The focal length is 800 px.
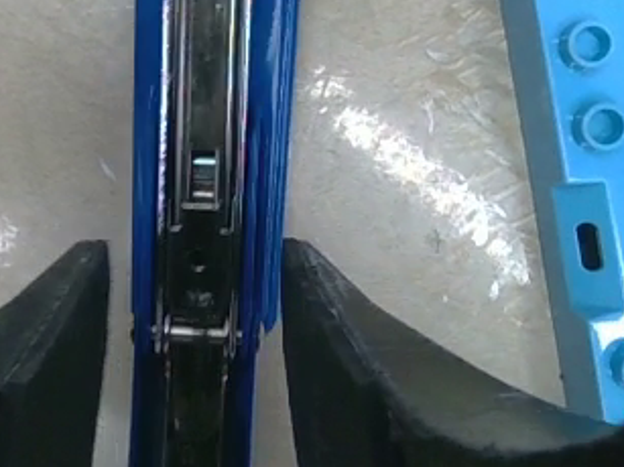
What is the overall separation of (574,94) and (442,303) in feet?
0.174

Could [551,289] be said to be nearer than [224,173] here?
No

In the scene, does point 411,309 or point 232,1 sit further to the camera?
point 411,309

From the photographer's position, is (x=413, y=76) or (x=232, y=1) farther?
(x=413, y=76)

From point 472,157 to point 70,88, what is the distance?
3.54 inches

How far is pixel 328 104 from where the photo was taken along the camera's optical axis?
0.579ft

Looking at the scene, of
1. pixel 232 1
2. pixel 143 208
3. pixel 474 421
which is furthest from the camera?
pixel 143 208

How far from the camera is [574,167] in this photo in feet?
0.537

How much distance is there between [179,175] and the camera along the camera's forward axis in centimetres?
14.4

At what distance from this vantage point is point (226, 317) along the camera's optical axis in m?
0.149

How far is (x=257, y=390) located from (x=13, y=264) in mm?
62

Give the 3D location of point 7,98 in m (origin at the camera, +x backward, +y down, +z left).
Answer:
(-0.170, -0.030, 0.068)

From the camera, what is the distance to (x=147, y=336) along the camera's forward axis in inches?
6.00

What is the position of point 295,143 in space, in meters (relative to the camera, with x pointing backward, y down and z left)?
(-0.177, -0.020, 0.004)

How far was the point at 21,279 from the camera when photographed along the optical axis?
0.175 m

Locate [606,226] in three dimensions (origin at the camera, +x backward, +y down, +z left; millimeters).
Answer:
(-166, -2, -57)

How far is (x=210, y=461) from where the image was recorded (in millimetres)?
154

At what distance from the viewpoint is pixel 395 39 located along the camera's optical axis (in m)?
0.176

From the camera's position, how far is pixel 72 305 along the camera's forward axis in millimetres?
106

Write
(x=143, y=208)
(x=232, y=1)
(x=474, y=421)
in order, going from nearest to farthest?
(x=474, y=421)
(x=232, y=1)
(x=143, y=208)

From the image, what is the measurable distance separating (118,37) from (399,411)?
12.3 centimetres

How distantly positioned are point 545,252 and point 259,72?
7.5 cm

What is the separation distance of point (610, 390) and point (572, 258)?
0.027m
